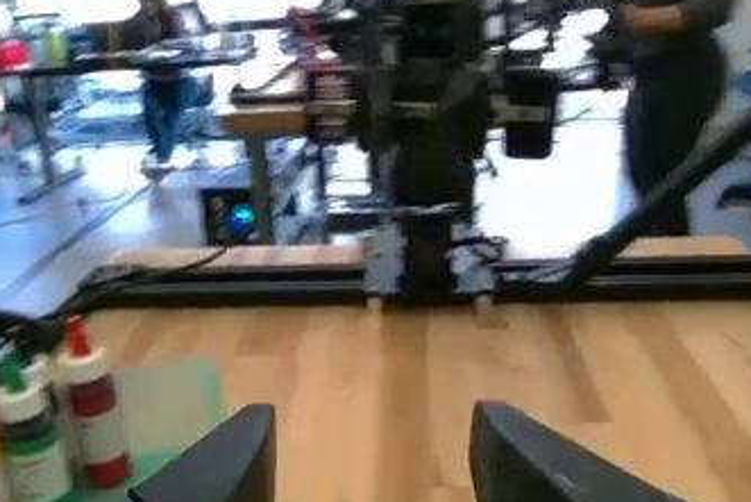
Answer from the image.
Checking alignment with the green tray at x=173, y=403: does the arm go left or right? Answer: left
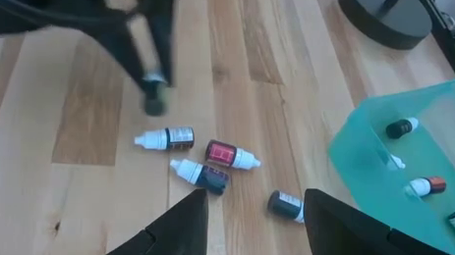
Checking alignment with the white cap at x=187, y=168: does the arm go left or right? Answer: left
